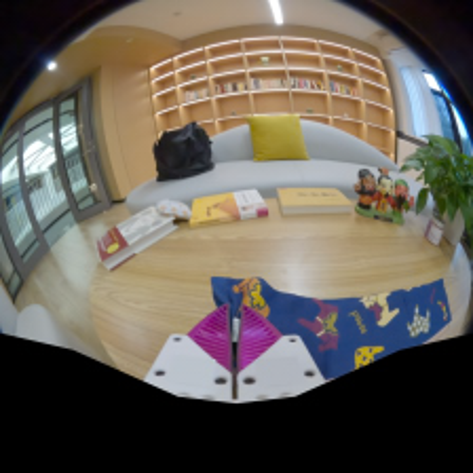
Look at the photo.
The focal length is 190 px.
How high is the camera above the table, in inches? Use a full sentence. The camera is 9.0 inches above the table.
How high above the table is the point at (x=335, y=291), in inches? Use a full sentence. The point at (x=335, y=291) is 0.0 inches above the table.
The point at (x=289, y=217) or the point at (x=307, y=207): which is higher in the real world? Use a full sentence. The one that's higher is the point at (x=307, y=207).
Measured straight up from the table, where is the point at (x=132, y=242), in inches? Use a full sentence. Measured up from the table, the point at (x=132, y=242) is at 1.4 inches.
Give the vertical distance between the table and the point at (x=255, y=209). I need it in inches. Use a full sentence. Measured up from the table, the point at (x=255, y=209) is at 0.8 inches.
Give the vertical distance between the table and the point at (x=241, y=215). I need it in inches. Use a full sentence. Measured up from the table, the point at (x=241, y=215) is at 0.6 inches.
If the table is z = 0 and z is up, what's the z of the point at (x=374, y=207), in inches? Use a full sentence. Measured up from the table, the point at (x=374, y=207) is at 0.7 inches.
